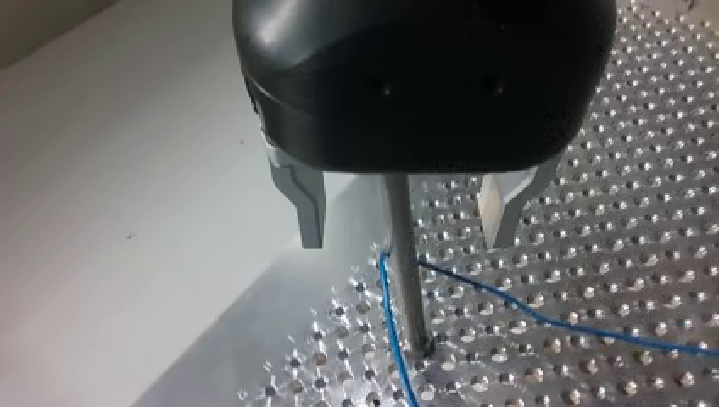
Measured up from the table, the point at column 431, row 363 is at 0.0 in.
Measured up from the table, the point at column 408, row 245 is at 3.9 in.
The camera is 10.7 in above the table.
